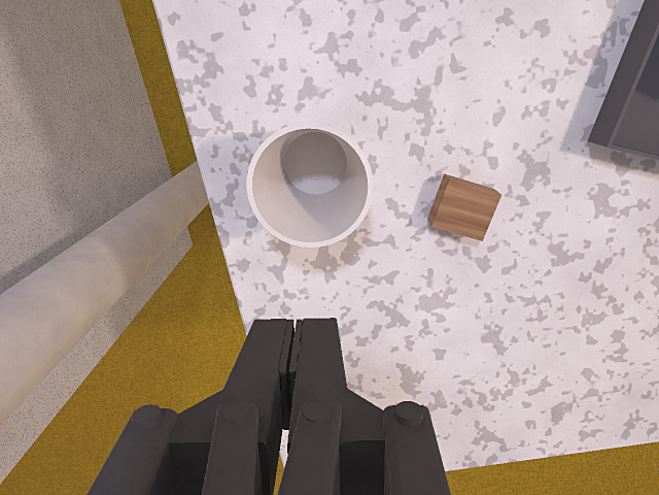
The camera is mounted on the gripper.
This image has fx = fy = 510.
the surface at (x=11, y=224) depth value: 64.5 cm.
the surface at (x=488, y=329) z-depth: 39.0 cm.
est. distance the cup near (x=310, y=185) to the block near (x=463, y=207): 10.5 cm.
camera depth of the block near (x=463, y=207): 33.9 cm.
deeper object, the cup near (x=310, y=185) vs the surface at (x=146, y=139): The surface at (x=146, y=139).
